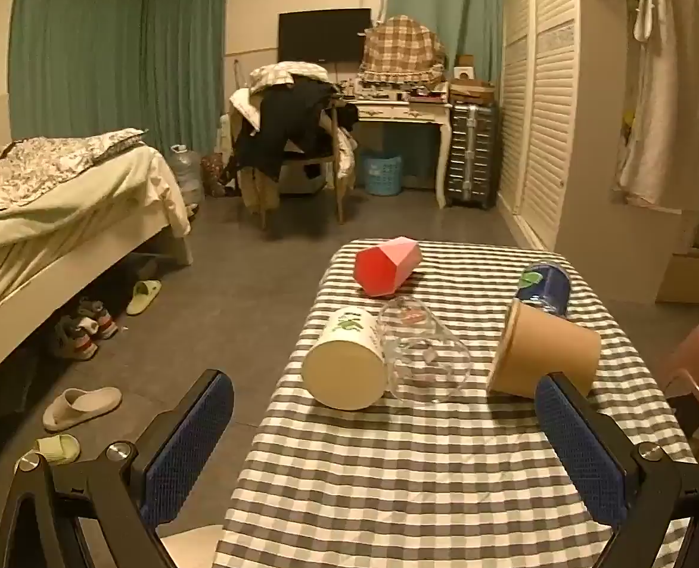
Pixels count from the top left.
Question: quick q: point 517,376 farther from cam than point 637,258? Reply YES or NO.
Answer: NO

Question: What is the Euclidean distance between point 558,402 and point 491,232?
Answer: Around 207.3 cm.

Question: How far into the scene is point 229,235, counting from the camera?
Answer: I'd estimate 200.0 cm.

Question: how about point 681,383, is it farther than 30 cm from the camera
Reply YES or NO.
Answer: YES

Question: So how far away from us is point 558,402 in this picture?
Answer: Looks like 8.8 cm.

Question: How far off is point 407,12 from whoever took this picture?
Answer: Depth: 212.0 cm.

